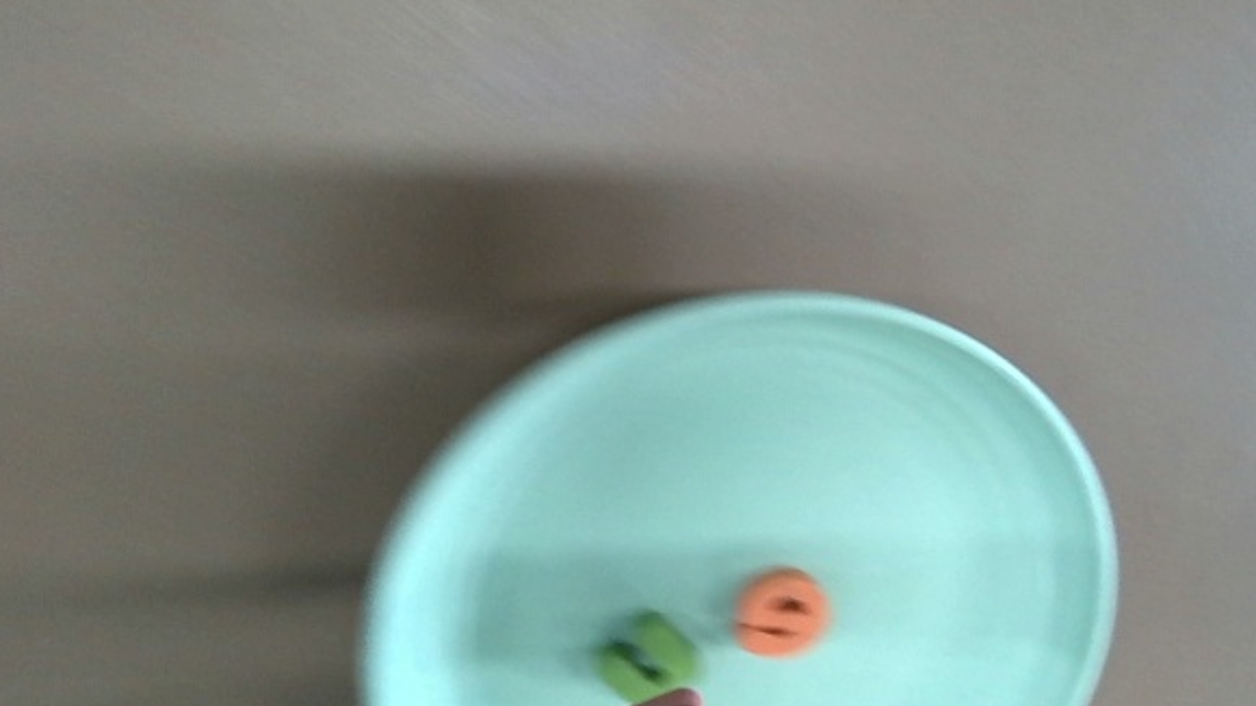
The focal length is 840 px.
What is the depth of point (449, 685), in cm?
22.1
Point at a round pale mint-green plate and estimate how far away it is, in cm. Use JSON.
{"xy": [709, 442], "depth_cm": 21.8}
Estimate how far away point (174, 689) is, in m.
0.224
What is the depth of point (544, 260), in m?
0.199
